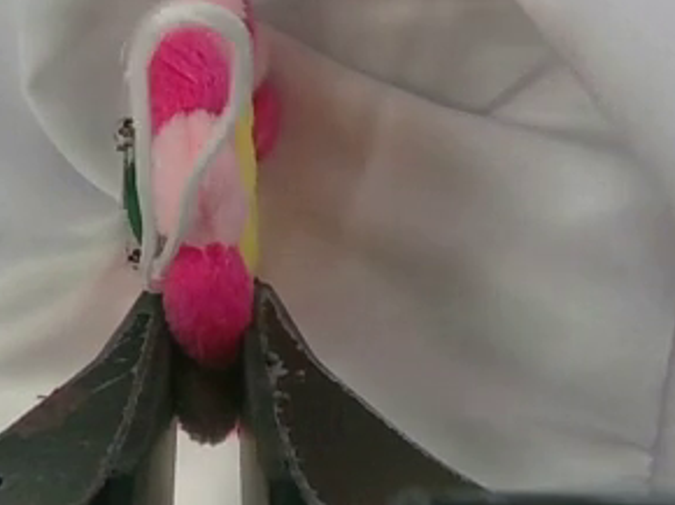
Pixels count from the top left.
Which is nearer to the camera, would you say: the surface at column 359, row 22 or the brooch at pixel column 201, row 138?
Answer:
The brooch at pixel column 201, row 138
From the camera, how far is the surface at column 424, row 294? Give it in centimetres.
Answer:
~15.4 cm
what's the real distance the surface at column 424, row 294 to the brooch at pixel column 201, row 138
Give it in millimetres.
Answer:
~50 mm
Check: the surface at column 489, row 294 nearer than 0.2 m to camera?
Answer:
Yes
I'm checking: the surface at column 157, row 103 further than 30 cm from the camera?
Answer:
No
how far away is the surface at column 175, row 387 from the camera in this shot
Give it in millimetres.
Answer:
~101 mm
